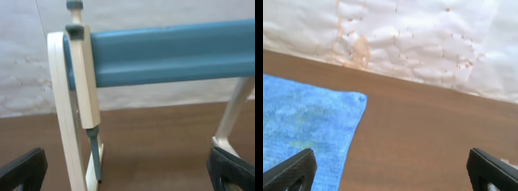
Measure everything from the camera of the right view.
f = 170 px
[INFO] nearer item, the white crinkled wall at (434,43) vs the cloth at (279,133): cloth
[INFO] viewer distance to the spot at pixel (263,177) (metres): 0.067
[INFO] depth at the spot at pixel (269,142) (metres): 0.279
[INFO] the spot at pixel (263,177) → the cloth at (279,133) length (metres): 0.277
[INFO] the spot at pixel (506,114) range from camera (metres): 0.561
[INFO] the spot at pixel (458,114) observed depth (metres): 0.494
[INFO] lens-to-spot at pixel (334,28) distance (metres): 0.565
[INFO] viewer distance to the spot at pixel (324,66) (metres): 0.585
